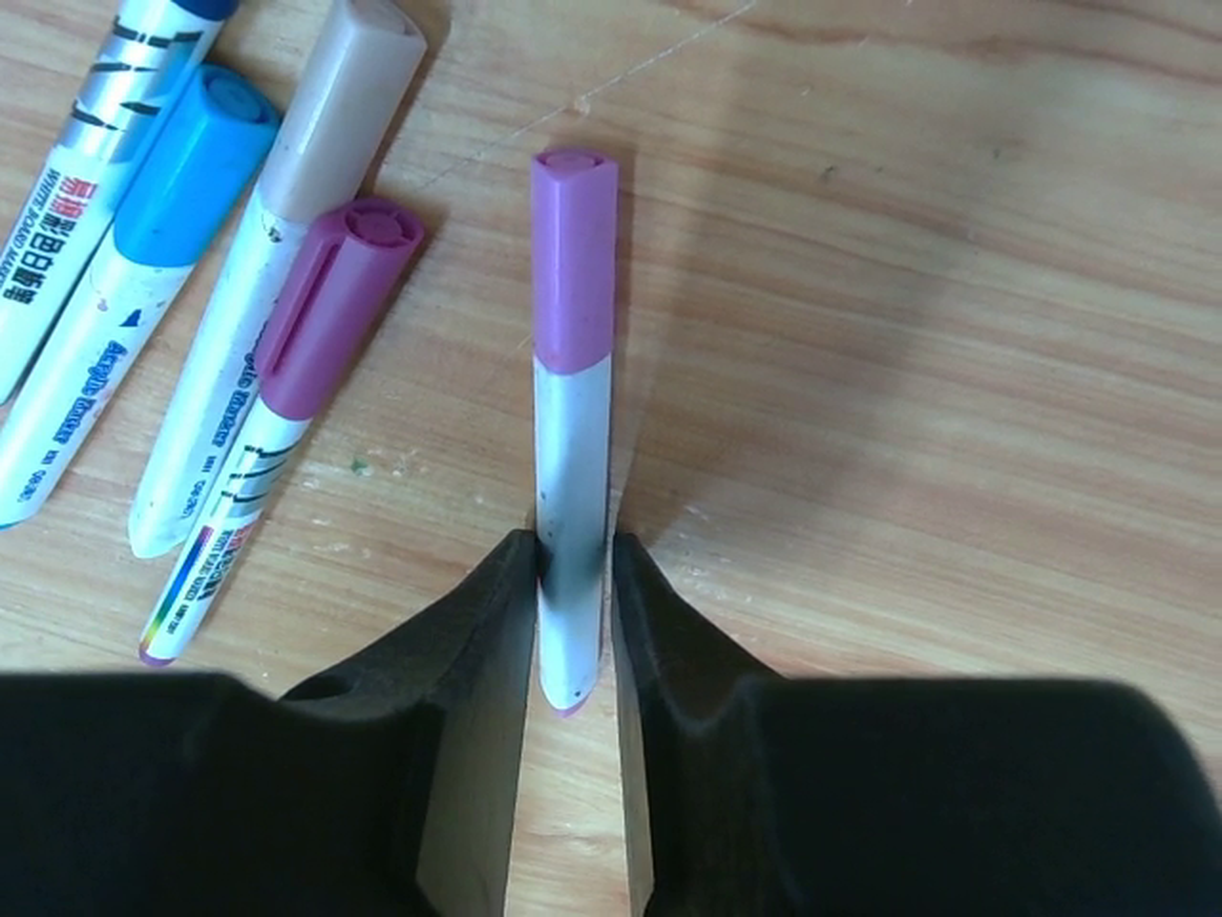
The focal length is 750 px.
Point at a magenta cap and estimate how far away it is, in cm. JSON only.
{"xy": [358, 247], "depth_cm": 10.6}
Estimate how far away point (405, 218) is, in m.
0.11
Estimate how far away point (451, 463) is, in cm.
14.3
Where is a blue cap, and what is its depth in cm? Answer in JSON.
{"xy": [222, 125], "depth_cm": 9.9}
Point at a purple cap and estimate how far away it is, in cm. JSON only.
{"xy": [575, 182], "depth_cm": 9.8}
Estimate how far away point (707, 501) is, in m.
0.14
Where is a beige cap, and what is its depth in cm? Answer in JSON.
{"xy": [367, 52], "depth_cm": 9.3}
